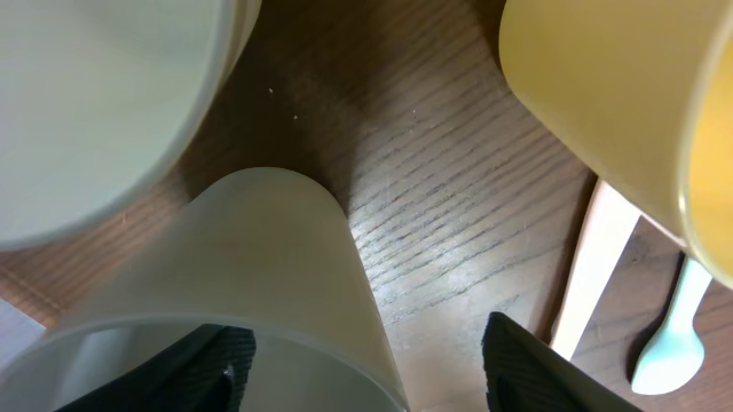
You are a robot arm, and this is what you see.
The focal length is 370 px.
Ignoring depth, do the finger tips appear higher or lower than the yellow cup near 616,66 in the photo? Lower.
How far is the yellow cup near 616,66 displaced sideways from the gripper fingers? Right by 3.9 cm.
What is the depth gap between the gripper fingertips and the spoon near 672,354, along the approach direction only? 6.4 cm.
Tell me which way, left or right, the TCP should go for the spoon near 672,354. Right.
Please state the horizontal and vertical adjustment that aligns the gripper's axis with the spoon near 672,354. Right by 15.2 cm and down by 7.2 cm.
